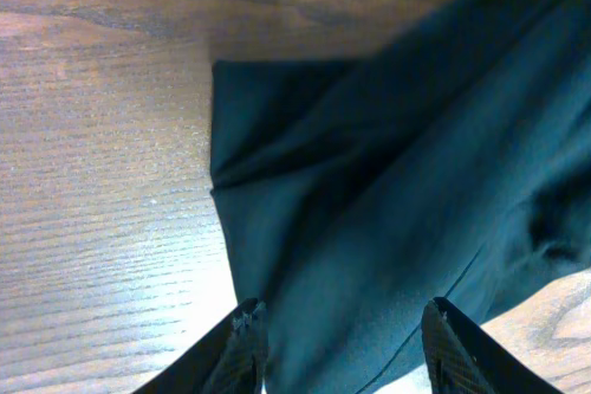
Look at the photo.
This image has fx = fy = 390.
Q: how far are the fingertips from the black garment at (432, 167)?
A. 6 inches
B. 3 inches
Answer: A
